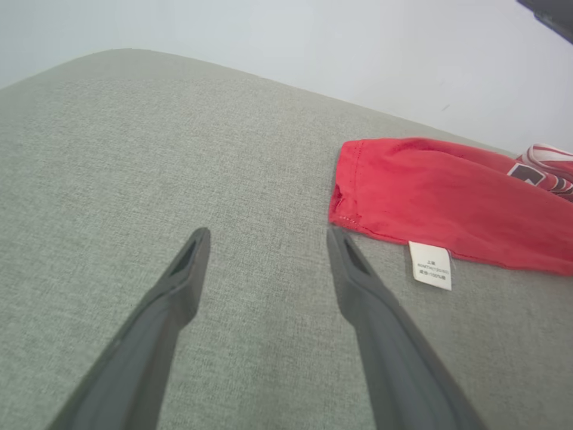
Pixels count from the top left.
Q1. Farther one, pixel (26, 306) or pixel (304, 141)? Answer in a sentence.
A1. Of pixel (26, 306) and pixel (304, 141), the one farther from the camera is pixel (304, 141).

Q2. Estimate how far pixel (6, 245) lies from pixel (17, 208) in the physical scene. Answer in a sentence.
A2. From pixel (17, 208) to pixel (6, 245) it is 2.8 cm.

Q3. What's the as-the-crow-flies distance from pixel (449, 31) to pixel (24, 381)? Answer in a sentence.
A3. The distance separating pixel (449, 31) and pixel (24, 381) is roughly 71.2 cm.

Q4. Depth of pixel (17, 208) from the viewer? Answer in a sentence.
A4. The distance between the lens and pixel (17, 208) is 16.1 cm.

